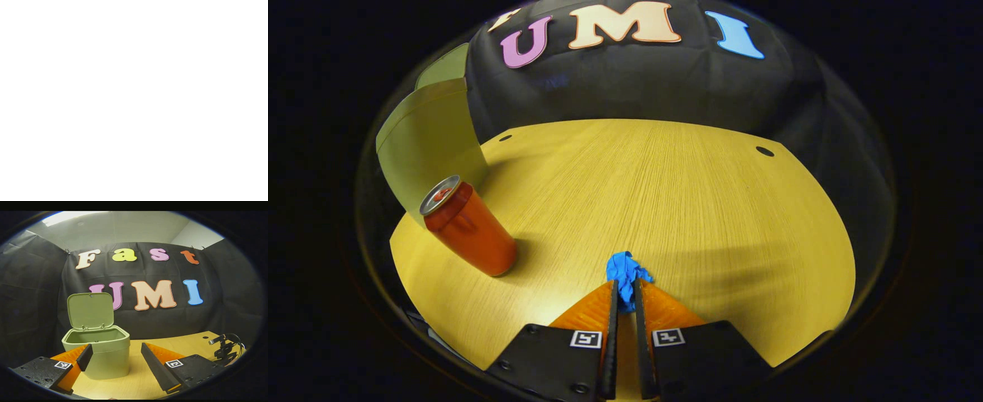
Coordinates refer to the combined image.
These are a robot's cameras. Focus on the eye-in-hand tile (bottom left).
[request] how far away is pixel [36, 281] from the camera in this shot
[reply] 442 mm
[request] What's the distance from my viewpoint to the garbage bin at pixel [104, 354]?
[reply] 233 mm
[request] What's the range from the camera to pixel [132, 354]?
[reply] 556 mm
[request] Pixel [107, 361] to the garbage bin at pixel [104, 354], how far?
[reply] 38 mm
